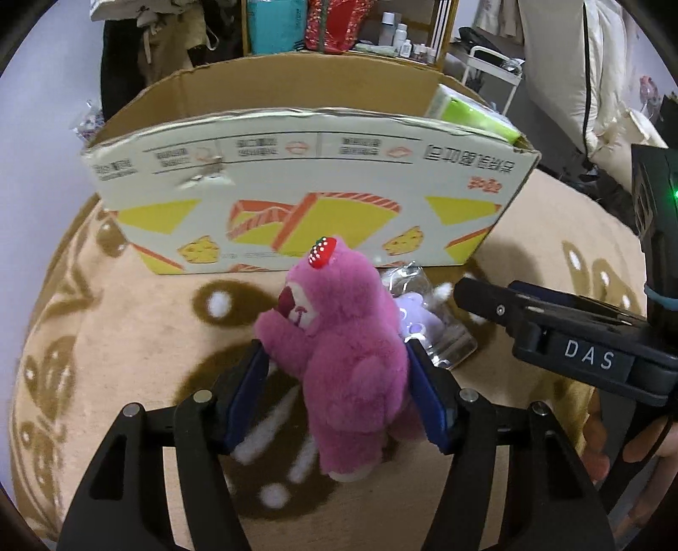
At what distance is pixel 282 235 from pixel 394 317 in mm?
74

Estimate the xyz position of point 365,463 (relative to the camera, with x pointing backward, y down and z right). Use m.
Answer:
(-0.086, 0.075, 0.012)

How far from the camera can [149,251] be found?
5.34 inches

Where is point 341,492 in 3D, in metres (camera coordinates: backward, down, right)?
(-0.112, 0.123, 0.004)

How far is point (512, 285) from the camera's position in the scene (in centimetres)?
17.0

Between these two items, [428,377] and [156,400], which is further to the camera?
[156,400]

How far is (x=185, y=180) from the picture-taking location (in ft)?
0.320

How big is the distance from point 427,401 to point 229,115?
124 mm

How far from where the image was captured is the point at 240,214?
0.123 meters

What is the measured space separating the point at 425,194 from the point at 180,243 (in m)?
0.140

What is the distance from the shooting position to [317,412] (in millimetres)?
90

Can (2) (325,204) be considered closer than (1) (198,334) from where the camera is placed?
Yes

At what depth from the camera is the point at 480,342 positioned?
16.2 cm

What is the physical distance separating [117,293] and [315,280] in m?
0.173

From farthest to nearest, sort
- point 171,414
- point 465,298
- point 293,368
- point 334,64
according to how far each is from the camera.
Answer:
point 334,64 > point 465,298 > point 293,368 > point 171,414

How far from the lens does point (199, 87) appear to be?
0.161 metres

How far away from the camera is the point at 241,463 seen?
0.114 meters

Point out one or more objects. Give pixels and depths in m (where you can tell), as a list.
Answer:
- small strawberry [323, 250]: 0.112 m
- open cardboard box [296, 178]: 0.108 m
- green-and-white pack [474, 114]: 0.102 m
- pink plush bear [339, 339]: 0.102 m
- beige blanket [126, 318]: 0.147 m
- small lilac plush [418, 324]
